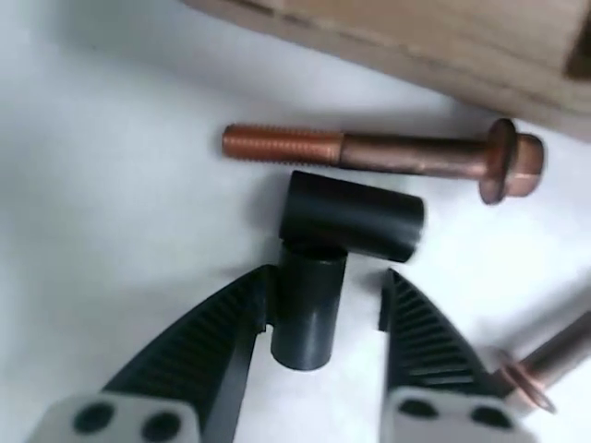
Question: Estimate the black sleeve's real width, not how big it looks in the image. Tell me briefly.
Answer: About 2.0cm.

